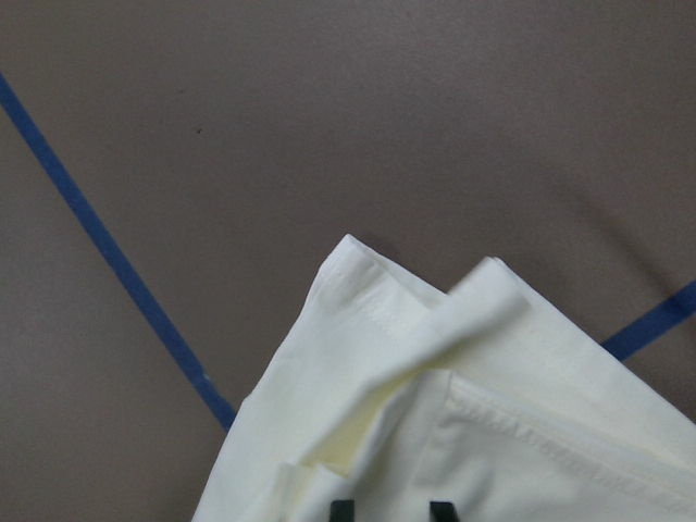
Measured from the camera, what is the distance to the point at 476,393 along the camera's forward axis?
0.195m

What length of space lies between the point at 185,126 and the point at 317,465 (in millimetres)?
166

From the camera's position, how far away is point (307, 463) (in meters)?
0.214

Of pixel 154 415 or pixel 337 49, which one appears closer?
pixel 337 49

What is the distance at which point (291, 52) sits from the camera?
0.744 ft

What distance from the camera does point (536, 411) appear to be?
19.2 cm

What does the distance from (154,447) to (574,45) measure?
260mm

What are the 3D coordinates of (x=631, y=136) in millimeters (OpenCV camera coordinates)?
(109, -48, 194)

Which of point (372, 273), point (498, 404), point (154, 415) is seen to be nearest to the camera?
point (498, 404)

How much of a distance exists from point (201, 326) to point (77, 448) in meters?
0.096

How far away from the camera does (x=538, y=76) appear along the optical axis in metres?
0.202

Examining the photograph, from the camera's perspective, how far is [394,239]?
217 mm

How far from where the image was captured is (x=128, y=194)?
0.813ft

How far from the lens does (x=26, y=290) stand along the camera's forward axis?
263 millimetres

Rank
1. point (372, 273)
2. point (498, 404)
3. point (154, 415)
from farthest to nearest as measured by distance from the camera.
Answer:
point (154, 415), point (372, 273), point (498, 404)

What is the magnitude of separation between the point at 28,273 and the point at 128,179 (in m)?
0.077

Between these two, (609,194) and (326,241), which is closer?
(609,194)

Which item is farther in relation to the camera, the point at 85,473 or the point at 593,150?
the point at 85,473

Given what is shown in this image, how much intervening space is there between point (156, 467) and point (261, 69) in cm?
19.7

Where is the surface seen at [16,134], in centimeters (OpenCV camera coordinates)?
(-17.5, -6.6, 26.3)

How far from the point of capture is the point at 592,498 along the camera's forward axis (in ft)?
0.611

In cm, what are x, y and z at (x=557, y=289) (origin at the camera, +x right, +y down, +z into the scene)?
(8.3, 1.2, 20.1)

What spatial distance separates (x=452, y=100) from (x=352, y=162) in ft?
0.162
